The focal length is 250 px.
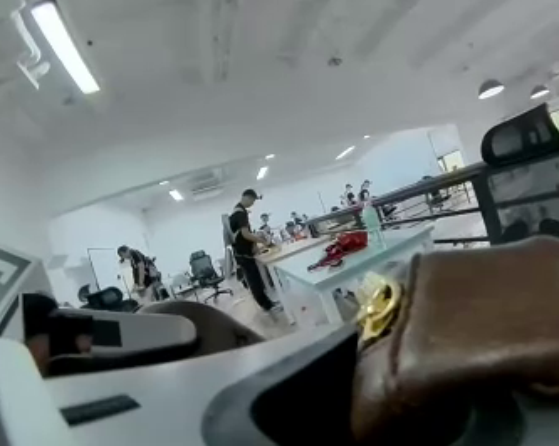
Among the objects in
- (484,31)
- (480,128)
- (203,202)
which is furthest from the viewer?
(203,202)

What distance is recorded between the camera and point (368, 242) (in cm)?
149.4

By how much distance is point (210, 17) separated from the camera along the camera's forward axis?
2422 mm

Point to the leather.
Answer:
(532,324)

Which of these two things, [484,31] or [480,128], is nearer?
[484,31]

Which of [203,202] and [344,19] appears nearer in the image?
[344,19]

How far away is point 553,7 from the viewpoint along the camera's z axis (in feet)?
4.997

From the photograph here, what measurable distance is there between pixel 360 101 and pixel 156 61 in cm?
314.3

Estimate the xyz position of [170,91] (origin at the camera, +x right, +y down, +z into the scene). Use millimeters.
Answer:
(-1685, -1841, 3514)

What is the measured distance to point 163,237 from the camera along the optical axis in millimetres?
6305

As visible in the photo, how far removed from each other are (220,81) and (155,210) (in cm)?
384.5

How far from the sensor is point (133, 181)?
3.713 meters

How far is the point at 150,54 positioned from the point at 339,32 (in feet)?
8.423

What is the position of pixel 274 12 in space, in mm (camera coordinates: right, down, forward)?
(-234, -2496, 2550)

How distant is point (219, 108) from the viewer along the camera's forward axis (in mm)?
3685

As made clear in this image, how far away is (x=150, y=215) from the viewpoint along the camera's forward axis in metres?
6.309

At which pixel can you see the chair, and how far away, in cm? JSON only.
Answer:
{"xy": [539, 181], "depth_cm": 52.0}

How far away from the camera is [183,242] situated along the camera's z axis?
629.4cm

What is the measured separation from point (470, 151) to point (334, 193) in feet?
10.559
